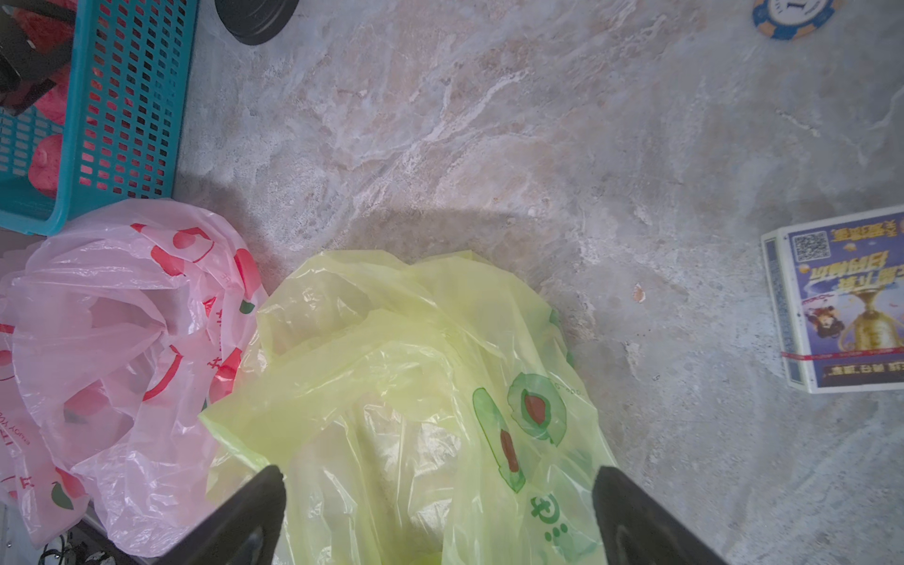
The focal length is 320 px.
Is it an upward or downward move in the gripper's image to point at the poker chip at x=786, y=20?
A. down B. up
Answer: B.
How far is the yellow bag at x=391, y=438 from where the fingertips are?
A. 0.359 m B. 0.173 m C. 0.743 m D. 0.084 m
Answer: B.
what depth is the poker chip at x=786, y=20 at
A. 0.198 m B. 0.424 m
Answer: A.
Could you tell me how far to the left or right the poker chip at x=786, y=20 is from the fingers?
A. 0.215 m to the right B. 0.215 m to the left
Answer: A.
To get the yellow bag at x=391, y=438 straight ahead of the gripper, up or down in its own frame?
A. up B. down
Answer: B.
